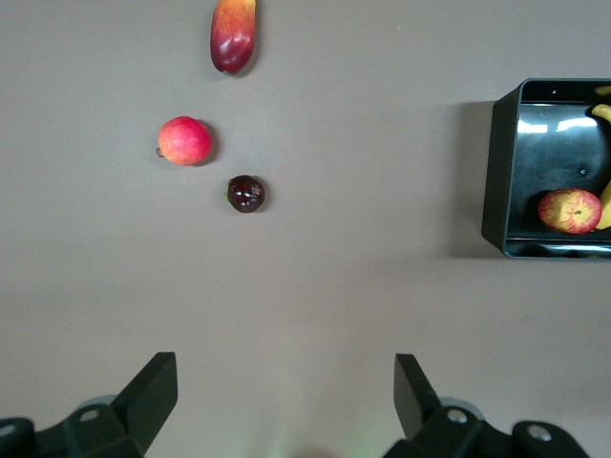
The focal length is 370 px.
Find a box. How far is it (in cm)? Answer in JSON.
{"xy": [550, 145], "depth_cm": 58.4}
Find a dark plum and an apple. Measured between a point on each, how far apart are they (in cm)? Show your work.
Dark plum: at (244, 190), depth ≈ 57.9 cm
Apple: at (569, 210), depth ≈ 53.0 cm
Difference across the image ≈ 47.8 cm
Depth difference = 57.9 − 53.0 = 4.9 cm
Straight-line distance = √(difference across the image² + depth difference²) = √(47.8² + 4.9²) = 48.1 cm
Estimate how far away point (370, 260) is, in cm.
63.5
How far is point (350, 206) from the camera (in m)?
0.621
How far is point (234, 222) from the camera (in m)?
0.639
